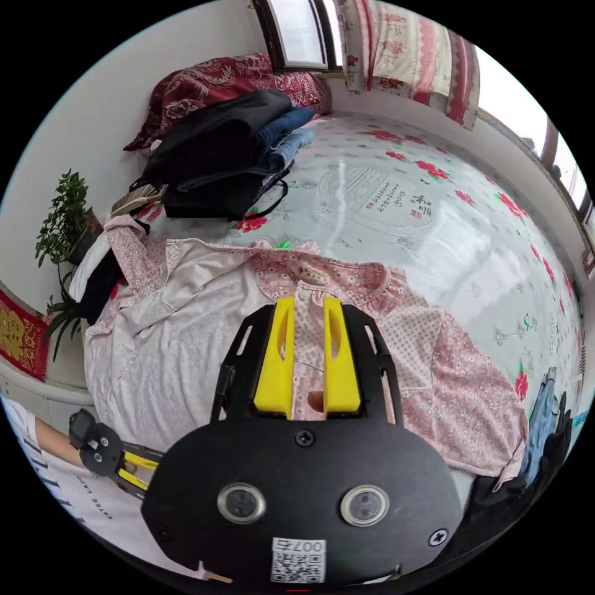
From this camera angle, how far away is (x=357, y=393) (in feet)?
0.201

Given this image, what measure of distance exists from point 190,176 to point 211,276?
291 millimetres

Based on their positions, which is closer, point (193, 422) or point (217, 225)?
point (193, 422)

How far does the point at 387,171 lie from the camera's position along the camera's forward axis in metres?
0.450

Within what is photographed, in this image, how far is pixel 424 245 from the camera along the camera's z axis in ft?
1.060

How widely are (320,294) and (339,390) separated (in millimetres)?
224

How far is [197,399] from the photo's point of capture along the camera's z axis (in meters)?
0.241

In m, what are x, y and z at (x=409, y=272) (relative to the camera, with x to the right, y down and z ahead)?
(0.224, -0.065, 0.302)

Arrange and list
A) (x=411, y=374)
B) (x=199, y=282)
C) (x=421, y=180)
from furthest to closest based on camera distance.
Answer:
1. (x=421, y=180)
2. (x=199, y=282)
3. (x=411, y=374)

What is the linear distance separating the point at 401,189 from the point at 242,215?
47.6 cm

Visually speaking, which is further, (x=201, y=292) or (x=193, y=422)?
(x=201, y=292)

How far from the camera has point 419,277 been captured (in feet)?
0.969

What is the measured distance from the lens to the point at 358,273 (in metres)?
0.278

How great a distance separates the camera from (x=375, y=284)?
263 millimetres

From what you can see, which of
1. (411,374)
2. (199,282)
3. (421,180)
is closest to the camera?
(411,374)

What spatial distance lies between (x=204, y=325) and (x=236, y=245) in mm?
190

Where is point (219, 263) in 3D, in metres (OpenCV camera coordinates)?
(-0.150, -0.080, 0.307)

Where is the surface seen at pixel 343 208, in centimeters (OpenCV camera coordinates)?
(11.2, -23.8, 38.3)

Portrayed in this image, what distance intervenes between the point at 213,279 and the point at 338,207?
1.107 ft

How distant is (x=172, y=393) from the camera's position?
247mm

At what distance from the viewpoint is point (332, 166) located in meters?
0.475

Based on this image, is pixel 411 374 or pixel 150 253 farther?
pixel 150 253

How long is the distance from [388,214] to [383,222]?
0.128 ft
